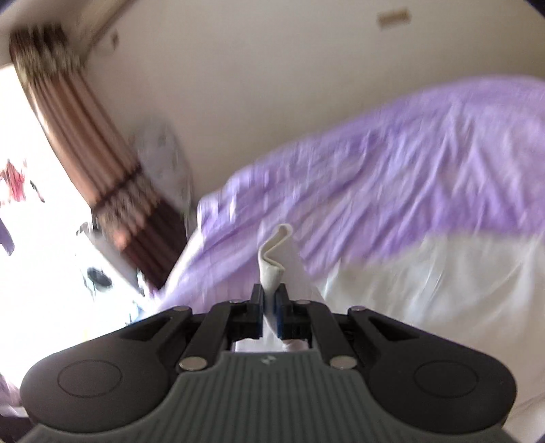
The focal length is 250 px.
Give me the range from the camera to pixel (340, 181). Measure in centimeters. Return JSON.
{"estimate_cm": 63}
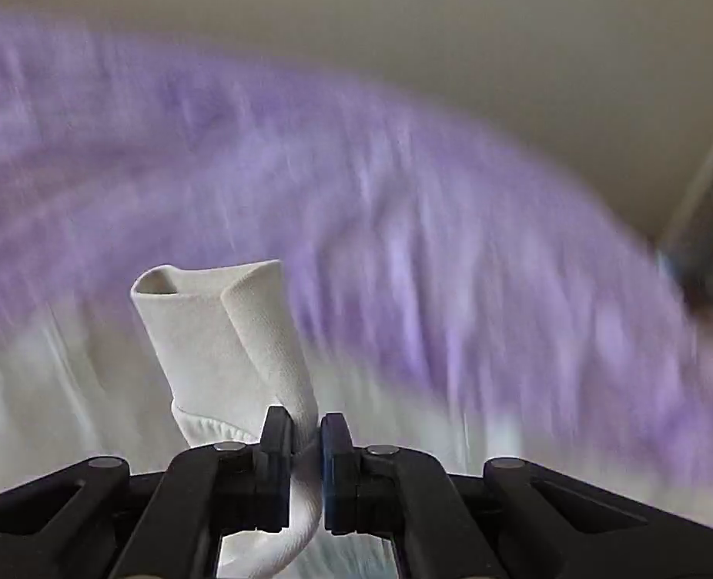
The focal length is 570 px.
Give me the range from the camera to pixel (597, 62). Measure in centimeters. Return JSON.
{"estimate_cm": 204}
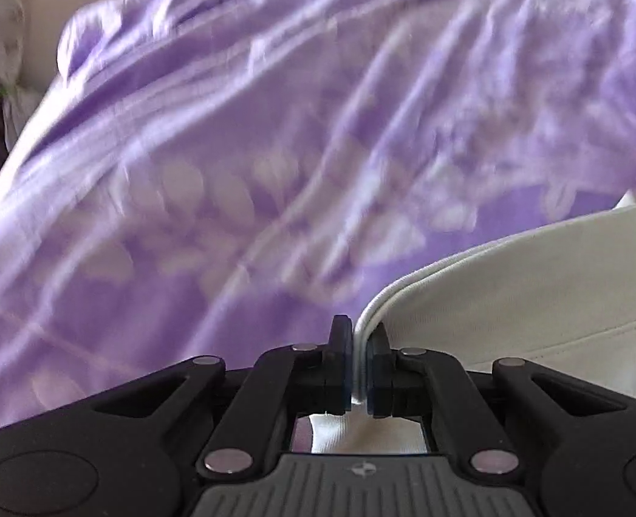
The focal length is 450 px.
Give me the range from the camera to pixel (379, 249). Measure in centimeters. Return JSON.
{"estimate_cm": 24}
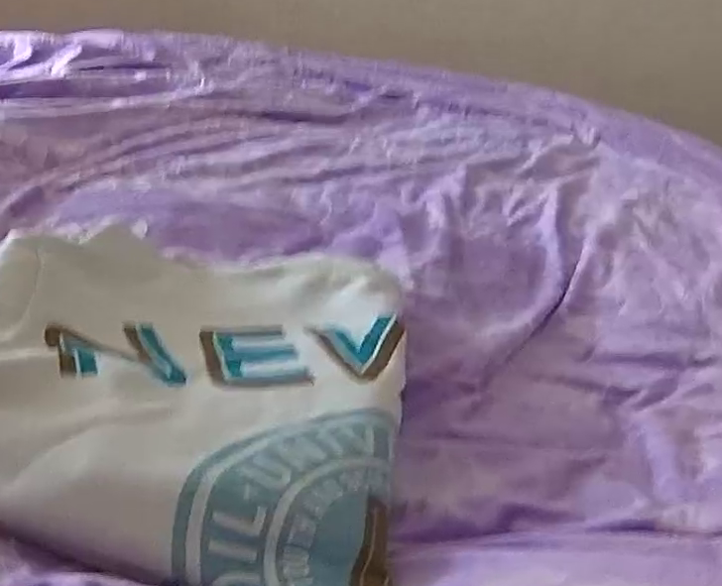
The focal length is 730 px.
Give me the range from the camera to pixel (43, 486). Measure in centimeters. Return JSON.
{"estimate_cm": 27}
